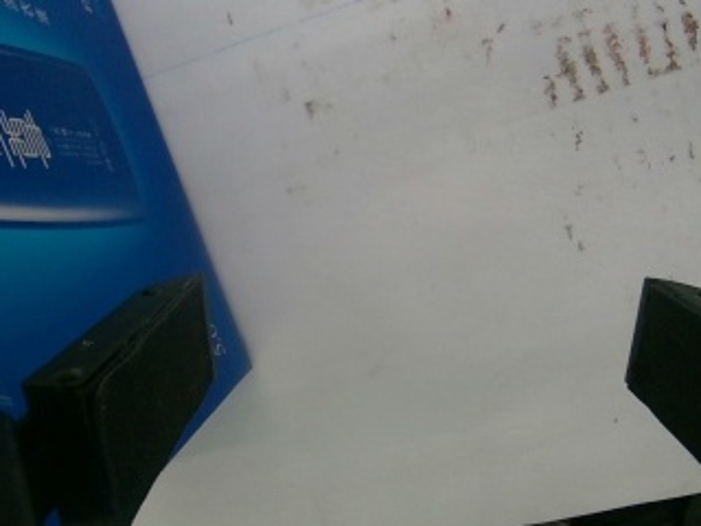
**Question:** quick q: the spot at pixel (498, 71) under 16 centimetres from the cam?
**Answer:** no

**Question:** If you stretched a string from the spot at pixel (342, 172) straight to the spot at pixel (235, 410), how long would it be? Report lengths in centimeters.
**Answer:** 15.1 centimetres

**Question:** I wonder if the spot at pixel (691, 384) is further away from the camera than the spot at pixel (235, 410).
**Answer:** no

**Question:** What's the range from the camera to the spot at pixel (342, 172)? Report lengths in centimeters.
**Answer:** 24.4 centimetres

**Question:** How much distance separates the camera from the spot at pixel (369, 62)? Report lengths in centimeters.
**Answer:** 23.2 centimetres

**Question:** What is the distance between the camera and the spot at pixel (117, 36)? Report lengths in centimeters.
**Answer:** 23.6 centimetres

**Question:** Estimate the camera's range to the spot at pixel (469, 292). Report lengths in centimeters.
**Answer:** 24.7 centimetres

